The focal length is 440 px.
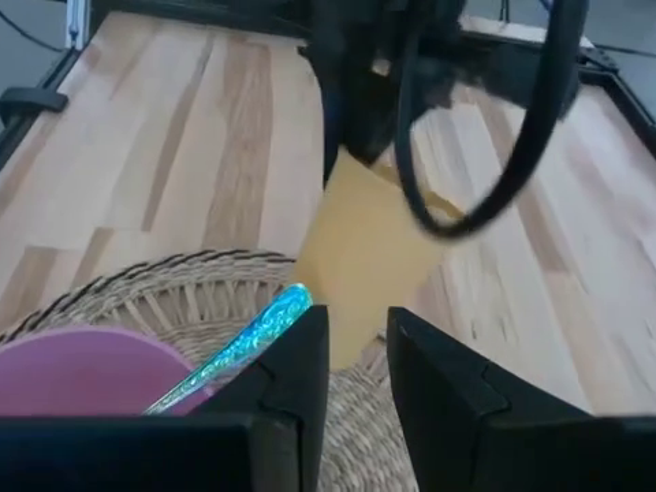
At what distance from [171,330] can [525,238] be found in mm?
340

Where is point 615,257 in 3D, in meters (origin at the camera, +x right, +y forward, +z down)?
(0.288, 0.447, 0.012)

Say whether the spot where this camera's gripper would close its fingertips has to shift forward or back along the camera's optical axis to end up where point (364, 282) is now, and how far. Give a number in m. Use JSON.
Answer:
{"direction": "forward", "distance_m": 0.111}

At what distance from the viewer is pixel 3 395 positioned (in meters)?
0.229

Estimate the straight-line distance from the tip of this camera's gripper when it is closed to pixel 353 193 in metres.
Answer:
0.104

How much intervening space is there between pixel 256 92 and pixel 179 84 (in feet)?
0.291

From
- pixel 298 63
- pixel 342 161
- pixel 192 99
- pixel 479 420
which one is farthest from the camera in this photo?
pixel 298 63

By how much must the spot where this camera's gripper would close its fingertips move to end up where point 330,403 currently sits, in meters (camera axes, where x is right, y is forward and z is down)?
(-0.007, 0.188, 0.087)

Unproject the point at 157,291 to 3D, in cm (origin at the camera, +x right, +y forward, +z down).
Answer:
(-12.8, 33.0, 3.5)

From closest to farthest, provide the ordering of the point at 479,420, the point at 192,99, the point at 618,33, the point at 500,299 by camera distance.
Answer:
1. the point at 479,420
2. the point at 500,299
3. the point at 192,99
4. the point at 618,33

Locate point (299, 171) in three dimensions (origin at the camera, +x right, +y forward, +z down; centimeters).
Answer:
(-2.9, 45.0, -7.5)

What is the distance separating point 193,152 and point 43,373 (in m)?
0.266

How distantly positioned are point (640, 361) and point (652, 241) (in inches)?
6.64

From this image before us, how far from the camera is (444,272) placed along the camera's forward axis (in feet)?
1.298

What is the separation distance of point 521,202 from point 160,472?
498 mm

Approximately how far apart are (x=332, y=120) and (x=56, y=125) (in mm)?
345

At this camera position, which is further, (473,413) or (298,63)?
(298,63)

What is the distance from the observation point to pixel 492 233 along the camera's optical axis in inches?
17.29

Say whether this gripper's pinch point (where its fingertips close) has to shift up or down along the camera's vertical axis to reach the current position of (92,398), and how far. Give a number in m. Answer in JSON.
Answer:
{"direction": "down", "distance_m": 0.066}

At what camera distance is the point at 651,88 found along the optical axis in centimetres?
289.0

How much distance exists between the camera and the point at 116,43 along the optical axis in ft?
1.794

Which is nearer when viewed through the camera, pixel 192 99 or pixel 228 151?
pixel 228 151

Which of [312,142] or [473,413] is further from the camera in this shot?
[312,142]

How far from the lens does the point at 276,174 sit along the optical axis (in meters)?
0.441

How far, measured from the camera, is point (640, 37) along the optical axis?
3.444 metres

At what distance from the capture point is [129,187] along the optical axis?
397 millimetres

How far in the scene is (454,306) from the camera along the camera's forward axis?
1.223 feet
